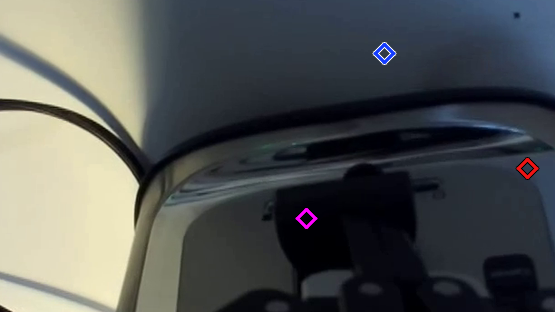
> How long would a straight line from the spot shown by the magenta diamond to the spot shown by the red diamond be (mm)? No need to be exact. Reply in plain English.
They're about 75 millimeters apart.
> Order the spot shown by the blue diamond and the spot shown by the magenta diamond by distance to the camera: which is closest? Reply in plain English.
Looks like the spot shown by the magenta diamond.
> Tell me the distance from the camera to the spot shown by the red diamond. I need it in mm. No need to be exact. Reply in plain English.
The camera is 202 millimeters from the spot shown by the red diamond.
